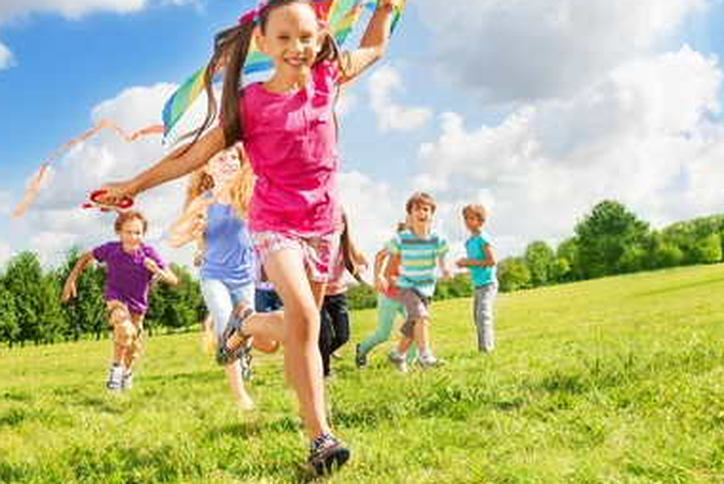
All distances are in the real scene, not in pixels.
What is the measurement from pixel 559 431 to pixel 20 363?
26.0 metres

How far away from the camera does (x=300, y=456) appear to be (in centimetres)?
463

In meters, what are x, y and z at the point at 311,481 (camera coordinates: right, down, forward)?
(-0.26, 1.25, 4.04)

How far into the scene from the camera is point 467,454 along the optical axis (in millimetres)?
4288

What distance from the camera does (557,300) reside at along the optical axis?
46525mm

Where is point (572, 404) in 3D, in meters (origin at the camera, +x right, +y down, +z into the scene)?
(1.47, 1.13, 5.35)

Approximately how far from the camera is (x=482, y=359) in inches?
372

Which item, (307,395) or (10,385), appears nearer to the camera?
(307,395)

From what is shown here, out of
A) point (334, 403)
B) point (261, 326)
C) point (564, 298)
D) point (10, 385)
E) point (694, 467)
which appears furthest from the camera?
point (564, 298)

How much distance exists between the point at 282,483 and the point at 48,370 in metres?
17.0

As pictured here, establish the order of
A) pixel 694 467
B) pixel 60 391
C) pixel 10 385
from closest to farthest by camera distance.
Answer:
pixel 694 467, pixel 60 391, pixel 10 385

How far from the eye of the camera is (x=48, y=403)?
30.9ft

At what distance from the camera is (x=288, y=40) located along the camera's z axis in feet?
14.8

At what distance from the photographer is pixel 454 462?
4.08 metres

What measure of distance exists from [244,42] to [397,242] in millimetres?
6053

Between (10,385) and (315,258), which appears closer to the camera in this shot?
(315,258)

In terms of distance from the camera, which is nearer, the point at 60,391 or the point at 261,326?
the point at 261,326

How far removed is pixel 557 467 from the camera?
369 cm

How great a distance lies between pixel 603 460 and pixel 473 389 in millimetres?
2502

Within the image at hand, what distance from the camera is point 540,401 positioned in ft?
18.4

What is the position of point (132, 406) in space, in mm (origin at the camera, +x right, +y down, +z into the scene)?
(-2483, 1775, 8323)

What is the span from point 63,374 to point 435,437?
14.2m

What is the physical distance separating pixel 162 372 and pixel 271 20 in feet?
37.3
